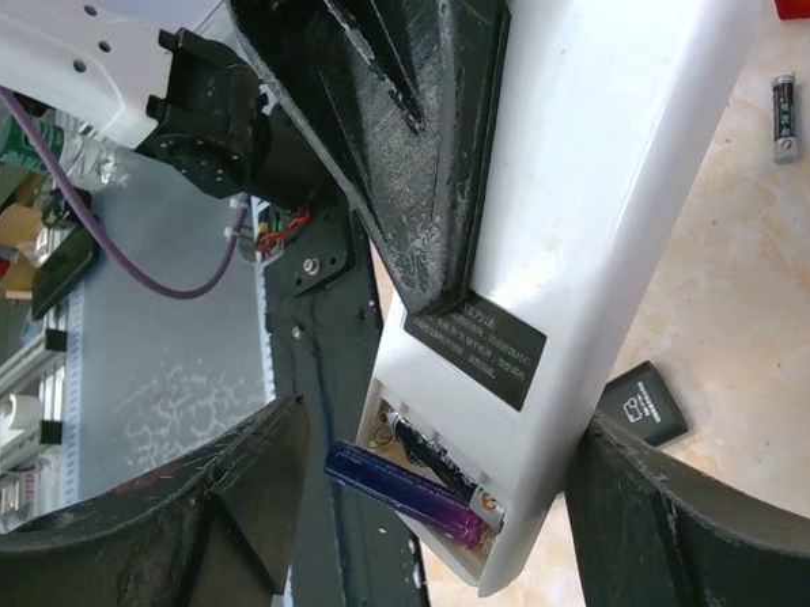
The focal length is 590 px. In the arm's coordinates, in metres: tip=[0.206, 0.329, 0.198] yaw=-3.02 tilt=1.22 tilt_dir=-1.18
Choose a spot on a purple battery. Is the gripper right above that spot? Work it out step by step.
Purple battery: pixel (356, 469)
Going straight down, the gripper lands at: (427, 410)
Gap right in the image ≈ -0.013 m
Gap up in the image ≈ -0.015 m
Image right, in the arm's axes = (cos(yaw), sin(yaw)) = (cos(-3.02), sin(-3.02)) = (-0.993, -0.121)
Image up, in the arm's axes = (-sin(yaw), cos(yaw)) = (0.121, -0.993)
Move = gap right · image right + gap up · image up = -0.013 · (-0.993, -0.121) + (-0.015) · (0.121, -0.993) = (0.011, 0.016) m
New position = tip + move = (0.206, 0.329) + (0.011, 0.016) = (0.217, 0.345) m
Distance to move = √(0.011² + 0.016²) = 0.019 m
Lined up (within 0.02 m)? 0.019 < 0.02, so yes
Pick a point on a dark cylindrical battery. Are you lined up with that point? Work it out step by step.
Dark cylindrical battery: pixel (784, 82)
Going straight down, the gripper lands at: (427, 410)
Gap right in the image ≈ 0.084 m
Gap up in the image ≈ 0.169 m
Image right, in the arm's axes = (cos(yaw), sin(yaw)) = (cos(-3.02), sin(-3.02)) = (-0.993, -0.121)
Image up, in the arm's axes = (-sin(yaw), cos(yaw)) = (0.121, -0.993)
Move = gap right · image right + gap up · image up = 0.084 · (-0.993, -0.121) + 0.169 · (0.121, -0.993) = (-0.063, -0.178) m
New position = tip + move = (0.206, 0.329) + (-0.063, -0.178) = (0.143, 0.151) m
Distance to move = √((-0.063)² + (-0.178)²) = 0.189 m
Lined up (within 0.02 m)? 0.189 ≥ 0.02, so no
